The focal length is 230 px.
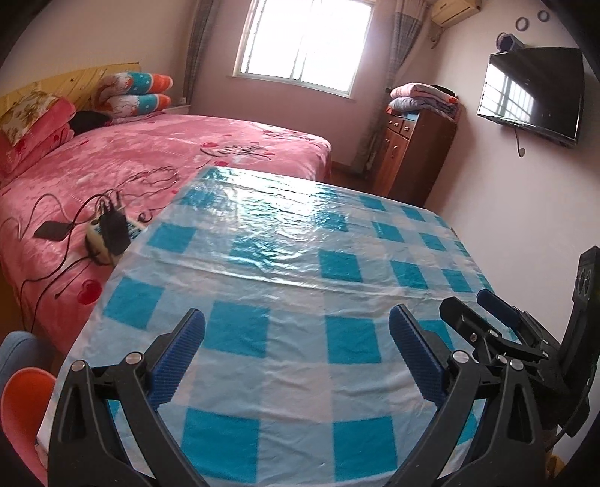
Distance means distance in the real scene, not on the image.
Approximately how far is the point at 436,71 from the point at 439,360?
2635 millimetres

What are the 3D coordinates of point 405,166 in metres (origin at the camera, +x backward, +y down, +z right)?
(-1.403, -0.545, 0.752)

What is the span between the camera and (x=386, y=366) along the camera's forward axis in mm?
190

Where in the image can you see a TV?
[532, 93]

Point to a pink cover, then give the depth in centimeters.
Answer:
(157, 157), 71.7 centimeters

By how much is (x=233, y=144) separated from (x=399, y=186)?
3.823ft

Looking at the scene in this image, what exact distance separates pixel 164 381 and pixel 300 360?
0.142 m

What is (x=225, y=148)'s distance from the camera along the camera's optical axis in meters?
0.884

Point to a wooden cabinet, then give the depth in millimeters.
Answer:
[412,149], 1324 millimeters

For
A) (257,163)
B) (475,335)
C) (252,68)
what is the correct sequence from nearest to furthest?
(475,335), (257,163), (252,68)

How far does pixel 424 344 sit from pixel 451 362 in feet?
0.052

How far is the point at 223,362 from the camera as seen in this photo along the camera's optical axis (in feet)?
0.548

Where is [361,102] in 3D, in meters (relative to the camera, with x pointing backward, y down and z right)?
(-2.092, -1.547, 0.709)

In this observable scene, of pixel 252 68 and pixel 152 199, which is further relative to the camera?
pixel 252 68

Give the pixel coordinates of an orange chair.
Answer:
[22,404]

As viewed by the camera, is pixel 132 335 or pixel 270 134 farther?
pixel 270 134

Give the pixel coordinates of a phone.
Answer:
(51, 230)

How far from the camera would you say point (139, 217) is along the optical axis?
0.438 metres

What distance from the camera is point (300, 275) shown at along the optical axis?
27.1 cm

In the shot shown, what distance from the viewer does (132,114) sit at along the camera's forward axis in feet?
4.160

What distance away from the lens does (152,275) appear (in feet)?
0.710

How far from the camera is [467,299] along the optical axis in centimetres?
29.4
